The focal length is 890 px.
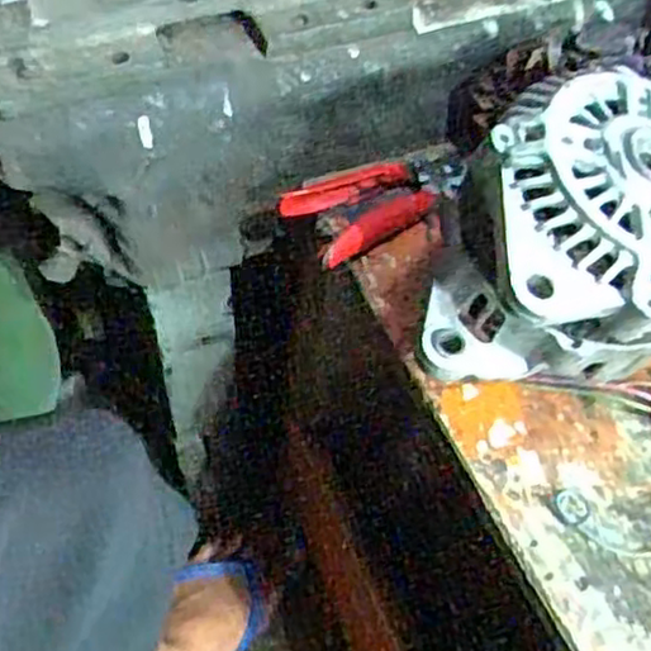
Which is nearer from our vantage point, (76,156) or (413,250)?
(76,156)

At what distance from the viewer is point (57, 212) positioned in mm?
556

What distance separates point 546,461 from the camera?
465 millimetres

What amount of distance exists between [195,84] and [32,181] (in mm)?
109

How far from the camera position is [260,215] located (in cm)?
57.4

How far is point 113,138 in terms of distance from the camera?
49.8 centimetres

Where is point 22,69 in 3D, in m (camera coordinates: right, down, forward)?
(-0.167, -0.141, 0.478)

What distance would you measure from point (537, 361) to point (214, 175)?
220mm

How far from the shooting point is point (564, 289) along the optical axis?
1.255 ft

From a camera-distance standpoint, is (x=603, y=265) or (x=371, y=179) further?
(x=371, y=179)

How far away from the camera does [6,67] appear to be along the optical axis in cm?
47.8

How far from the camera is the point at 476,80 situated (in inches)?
21.62

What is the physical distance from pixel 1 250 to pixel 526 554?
48.1 cm

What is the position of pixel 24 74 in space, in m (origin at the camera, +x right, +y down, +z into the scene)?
(-0.165, -0.138, 0.477)

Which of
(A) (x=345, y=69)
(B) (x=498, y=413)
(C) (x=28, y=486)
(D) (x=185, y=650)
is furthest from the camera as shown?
(D) (x=185, y=650)

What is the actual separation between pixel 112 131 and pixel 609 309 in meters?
0.286

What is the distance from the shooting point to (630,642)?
1.364 ft

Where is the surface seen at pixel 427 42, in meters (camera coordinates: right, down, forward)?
(0.064, -0.177, 0.549)

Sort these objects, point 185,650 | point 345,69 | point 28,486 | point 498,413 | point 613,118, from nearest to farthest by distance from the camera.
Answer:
point 28,486 < point 613,118 < point 498,413 < point 345,69 < point 185,650

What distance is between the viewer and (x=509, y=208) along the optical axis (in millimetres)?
393

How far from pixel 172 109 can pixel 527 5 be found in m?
0.245

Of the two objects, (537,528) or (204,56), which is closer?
(537,528)

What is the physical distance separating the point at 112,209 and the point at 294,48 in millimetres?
146
